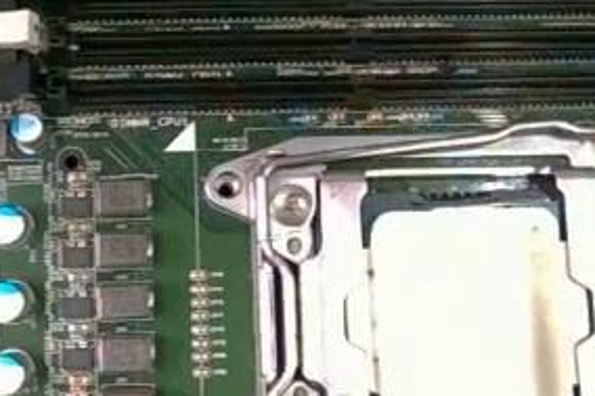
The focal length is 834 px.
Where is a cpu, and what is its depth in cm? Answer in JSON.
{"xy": [476, 313], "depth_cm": 16.5}
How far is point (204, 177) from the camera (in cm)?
17.5
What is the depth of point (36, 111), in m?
0.173
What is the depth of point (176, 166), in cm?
17.5
